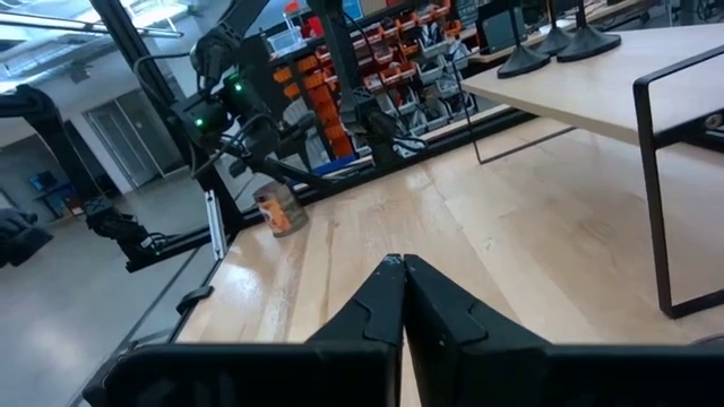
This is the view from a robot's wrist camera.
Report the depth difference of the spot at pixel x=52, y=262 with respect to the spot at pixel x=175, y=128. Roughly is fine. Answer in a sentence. I'd say 420 cm.
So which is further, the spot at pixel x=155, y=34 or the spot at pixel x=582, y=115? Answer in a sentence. The spot at pixel x=155, y=34 lies farther out.
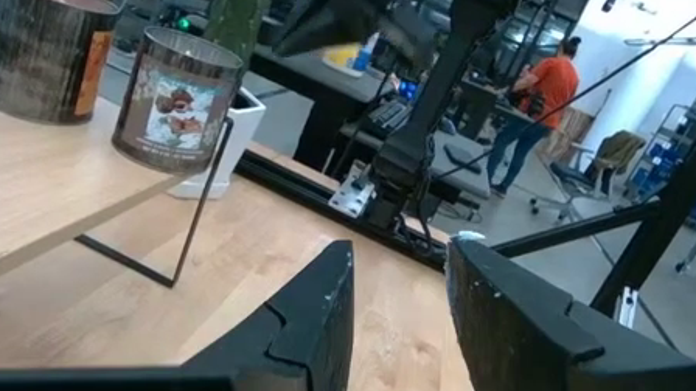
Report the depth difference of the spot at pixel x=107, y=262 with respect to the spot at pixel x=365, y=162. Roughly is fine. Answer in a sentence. I'd say -63 cm.
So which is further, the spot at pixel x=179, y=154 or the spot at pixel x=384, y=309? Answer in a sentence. The spot at pixel x=384, y=309 lies farther out.
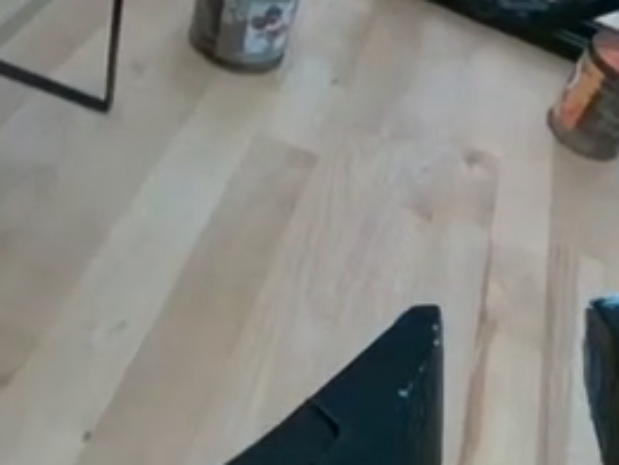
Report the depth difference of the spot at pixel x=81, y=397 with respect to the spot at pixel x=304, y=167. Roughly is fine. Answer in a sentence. I'd say -15 cm.
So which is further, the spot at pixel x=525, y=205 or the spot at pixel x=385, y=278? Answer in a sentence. The spot at pixel x=525, y=205 lies farther out.
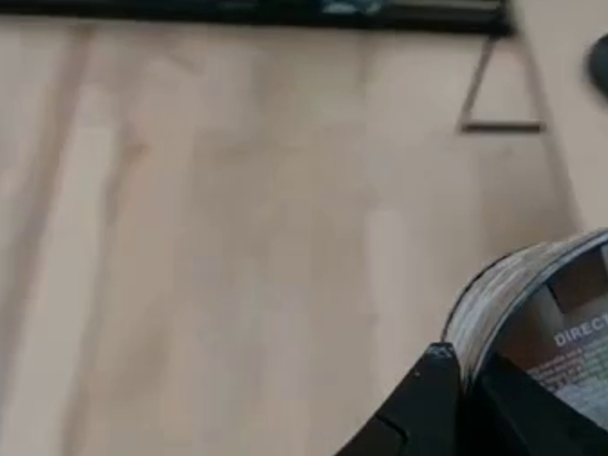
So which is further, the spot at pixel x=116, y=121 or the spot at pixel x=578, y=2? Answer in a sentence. The spot at pixel x=116, y=121 lies farther out.
